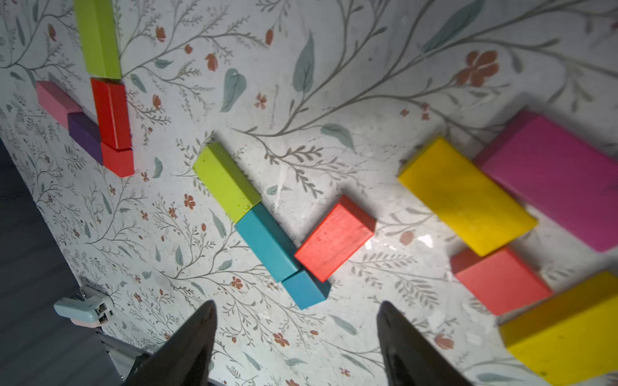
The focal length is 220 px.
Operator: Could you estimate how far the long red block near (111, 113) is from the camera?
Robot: It's 21.2 cm away.
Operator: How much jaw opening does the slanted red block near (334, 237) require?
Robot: Around 3.0 cm across.
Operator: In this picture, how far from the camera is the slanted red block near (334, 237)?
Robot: Its depth is about 15.0 cm.
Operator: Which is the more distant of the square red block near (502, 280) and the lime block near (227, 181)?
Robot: My answer is the lime block.
